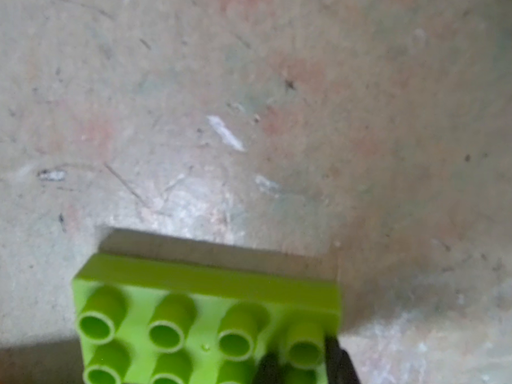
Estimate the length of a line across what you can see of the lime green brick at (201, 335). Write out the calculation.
Real size ≈ 5.9 cm
Opposite edges: (76, 320), (323, 350)
Apparent size = sqrt((323 - 76)^2 + (350 - 320)^2) = 249 px
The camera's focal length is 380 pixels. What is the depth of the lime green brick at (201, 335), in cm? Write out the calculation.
Distance = focal length * real size / apparent size = 380 * 5.9 / 249 = 9.0 cm
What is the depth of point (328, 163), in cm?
8.5
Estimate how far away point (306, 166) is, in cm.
8.6
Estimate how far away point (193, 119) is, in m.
0.08
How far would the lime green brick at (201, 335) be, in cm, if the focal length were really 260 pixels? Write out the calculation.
Distance = focal length * real size / apparent size = 260 * 5.9 / 249 = 6.2 cm
